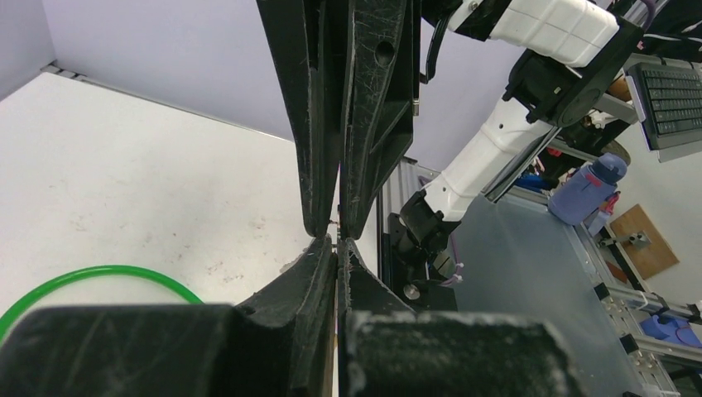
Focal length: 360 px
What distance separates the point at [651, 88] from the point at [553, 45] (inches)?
Roughly 14.7 inches.

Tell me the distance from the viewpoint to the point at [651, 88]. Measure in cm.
Roughly 58.1 centimeters.

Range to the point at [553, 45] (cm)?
Roughly 35.2 centimeters.

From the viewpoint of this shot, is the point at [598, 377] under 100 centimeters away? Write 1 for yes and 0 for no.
1

